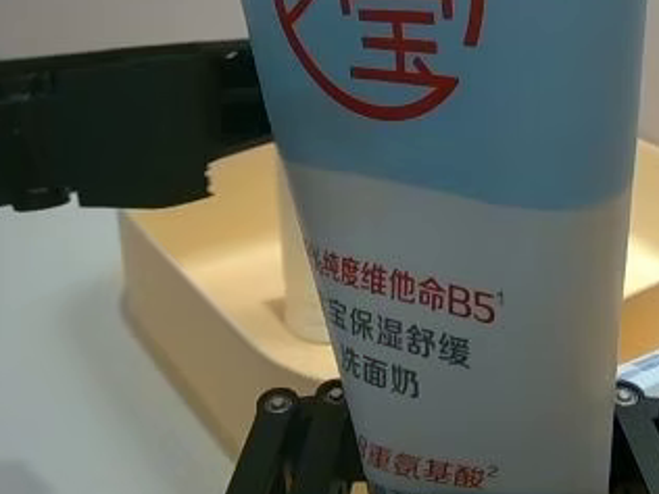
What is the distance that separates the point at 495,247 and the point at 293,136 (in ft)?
0.111

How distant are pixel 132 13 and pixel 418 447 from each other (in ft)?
2.244

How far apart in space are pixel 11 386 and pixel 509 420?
360 mm

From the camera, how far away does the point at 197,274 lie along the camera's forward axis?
20.74 inches

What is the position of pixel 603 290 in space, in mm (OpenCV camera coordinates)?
(38, 6, 112)

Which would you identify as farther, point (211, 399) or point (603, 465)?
point (211, 399)

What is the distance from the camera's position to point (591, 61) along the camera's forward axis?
0.094 m

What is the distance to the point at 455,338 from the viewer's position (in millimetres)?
118

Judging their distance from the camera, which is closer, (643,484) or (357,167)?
(357,167)

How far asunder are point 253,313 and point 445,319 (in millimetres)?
386

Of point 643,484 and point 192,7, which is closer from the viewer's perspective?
point 643,484

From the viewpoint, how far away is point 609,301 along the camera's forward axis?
115 mm

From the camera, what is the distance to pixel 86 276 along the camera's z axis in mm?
518

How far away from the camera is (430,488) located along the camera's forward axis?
13.2cm

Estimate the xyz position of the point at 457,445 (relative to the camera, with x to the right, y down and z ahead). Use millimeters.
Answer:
(20, 30, 126)

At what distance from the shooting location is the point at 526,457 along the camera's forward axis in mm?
124

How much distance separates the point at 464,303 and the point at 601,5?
1.76 inches

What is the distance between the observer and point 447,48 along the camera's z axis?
0.326 ft

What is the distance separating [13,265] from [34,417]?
0.481ft

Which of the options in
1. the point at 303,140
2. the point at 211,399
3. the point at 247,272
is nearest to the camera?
the point at 303,140

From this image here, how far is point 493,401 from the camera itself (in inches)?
4.73

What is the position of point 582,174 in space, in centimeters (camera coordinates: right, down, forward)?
(3.2, -0.9, 10.1)

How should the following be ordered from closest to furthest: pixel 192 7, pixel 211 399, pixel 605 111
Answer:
pixel 605 111 < pixel 211 399 < pixel 192 7
